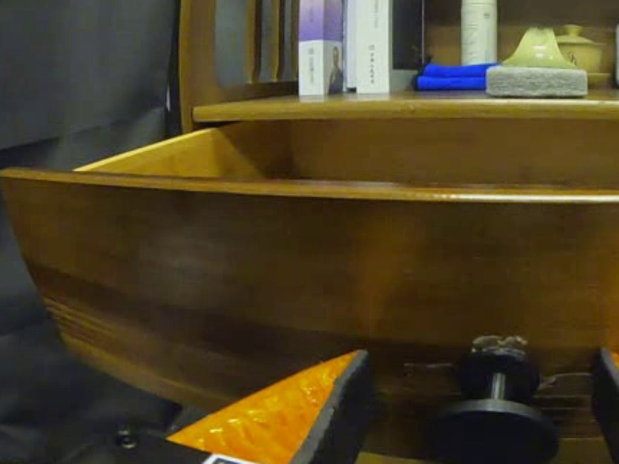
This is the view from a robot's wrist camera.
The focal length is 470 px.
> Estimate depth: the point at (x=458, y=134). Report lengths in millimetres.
Approx. 390 mm
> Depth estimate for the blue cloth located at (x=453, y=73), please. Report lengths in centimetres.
Approx. 44 cm
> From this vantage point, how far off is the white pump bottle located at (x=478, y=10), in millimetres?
Approx. 459 mm
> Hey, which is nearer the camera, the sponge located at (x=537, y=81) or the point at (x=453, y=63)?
The sponge located at (x=537, y=81)
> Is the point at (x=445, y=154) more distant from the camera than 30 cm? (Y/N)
Y
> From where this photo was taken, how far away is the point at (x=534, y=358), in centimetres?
Approx. 14 cm
